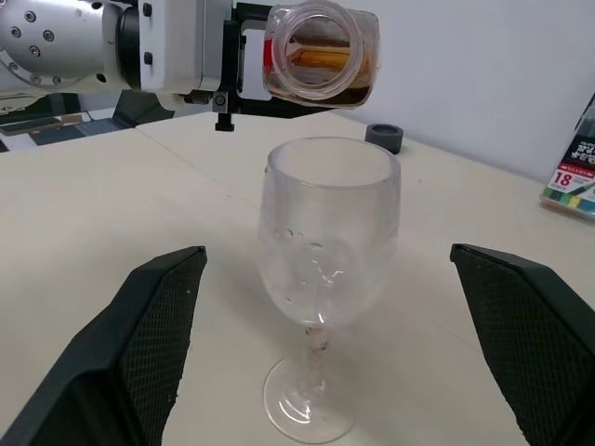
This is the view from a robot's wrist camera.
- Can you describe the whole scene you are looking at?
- A clear stemmed glass stands on a pale table between my two dark gripper fingers. Behind it, another robot arm holds a transparent container tipped on its side. A small dark ring-shaped object and a colourful package sit further back, near a plain wall.
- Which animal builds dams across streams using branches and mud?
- Beavers build dams across streams using branches and mud.
- Work out how far point 297,304 is from the camera's viewpoint.
- 19.3 cm
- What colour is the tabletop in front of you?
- Pale cream
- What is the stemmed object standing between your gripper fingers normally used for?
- It is a goblet, normally used for drinking beverages such as wine or water.
- How far from the camera would you say the point seen at 350,85 is?
- 18.2 cm
- In this picture, how far from the camera is the bottle seen at 321,53?
- 17.3 cm
